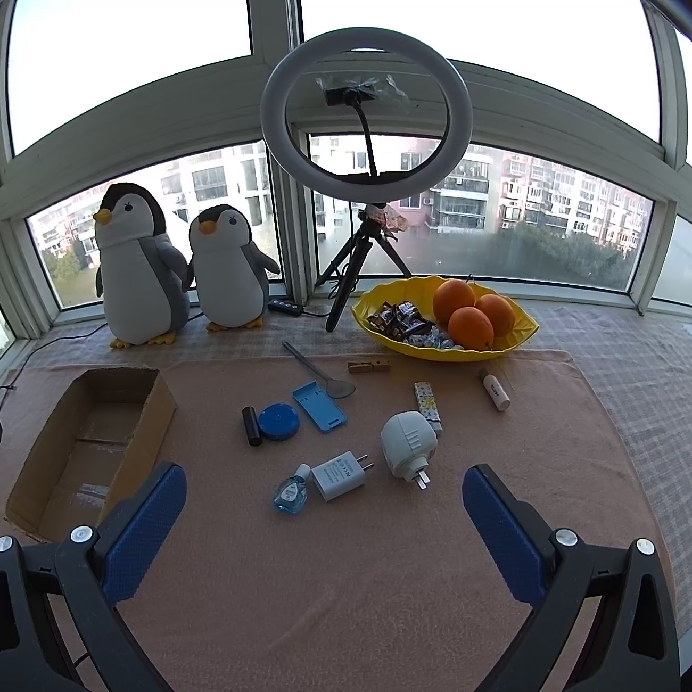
<question>Compared with 80mm, is the blue disc narrower? Answer yes or no.</question>
<answer>yes</answer>
<question>What camera-frame translation would place the small white bottle at [501, 400] exactly where the blue disc at [279, 419] is (left/right, up/down, forward/back)? (Unit: mm) Count right and down and forward as positive.</question>
<answer>-287, 21, 10</answer>
<question>in the frame, does the small white bottle sit left or right of the cardboard box at [96, 450]?</question>
<answer>right</answer>
